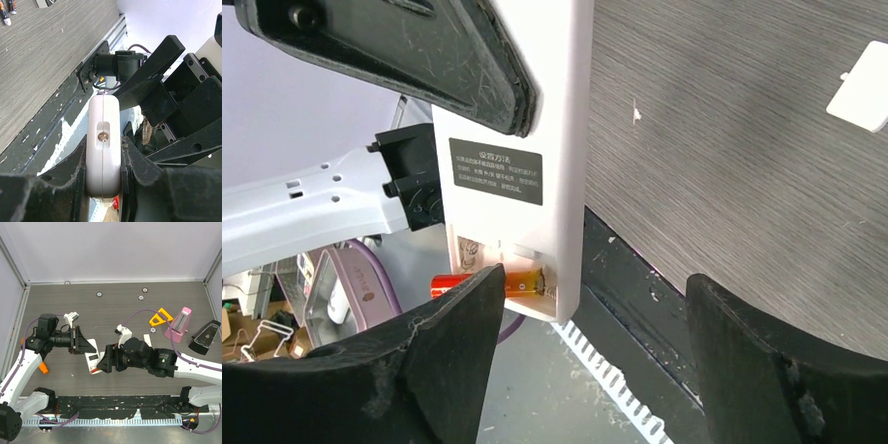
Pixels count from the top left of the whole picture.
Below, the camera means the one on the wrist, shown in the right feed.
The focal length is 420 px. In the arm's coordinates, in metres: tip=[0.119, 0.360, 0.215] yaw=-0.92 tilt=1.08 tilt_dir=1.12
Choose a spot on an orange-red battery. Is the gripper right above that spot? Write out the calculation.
Orange-red battery: at (523, 281)
Spot straight below the gripper: (593, 280)
Error right in the image ≈ -0.020 m
Error up in the image ≈ 0.000 m
Image right, in the arm's axes = (cos(yaw), sin(yaw)) = (cos(-0.92), sin(-0.92)) = (0.606, -0.796)
Image up, in the arm's axes = (-sin(yaw), cos(yaw)) = (0.796, 0.606)
Move = error right * image right + error up * image up = -0.020 * (0.606, -0.796) + 0.000 * (0.796, 0.606) = (-0.012, 0.016) m
Target = tip + move = (0.119, 0.360) + (-0.012, 0.016) = (0.107, 0.376) m
Distance to move = sqrt((-0.012)^2 + 0.016^2) = 0.02000 m
Lined up (within 0.02 m)? 0.02000 >= 0.02, so no
